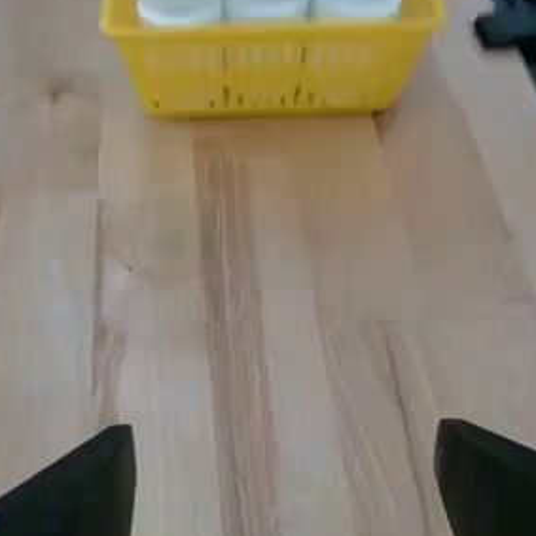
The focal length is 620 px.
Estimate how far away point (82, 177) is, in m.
0.301
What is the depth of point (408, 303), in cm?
25.9
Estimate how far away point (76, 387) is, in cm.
24.3
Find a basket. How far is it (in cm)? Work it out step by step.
Location: (309, 65)
Endpoints: (120, 52), (419, 52)
Span in pixels = 419 - 120 = 299 px
True span ≈ 13.8 cm
Distance = focal length · true span / span in pixels = 620 · 13.8 / 299 = 28.6 cm
